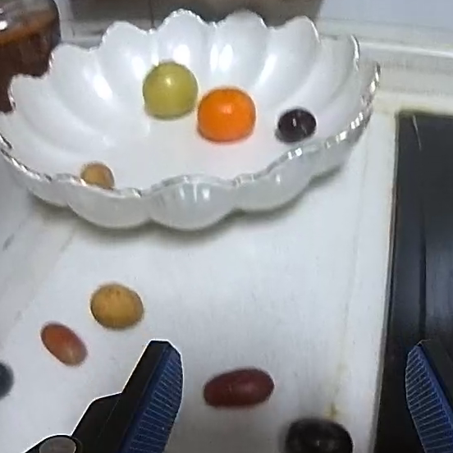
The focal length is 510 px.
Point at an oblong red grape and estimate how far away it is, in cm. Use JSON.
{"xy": [238, 386], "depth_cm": 21.9}
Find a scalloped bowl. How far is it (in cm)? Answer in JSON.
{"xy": [328, 151], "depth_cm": 28.9}
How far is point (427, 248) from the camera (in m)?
0.30
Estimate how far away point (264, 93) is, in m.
0.44
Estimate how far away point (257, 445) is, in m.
0.21
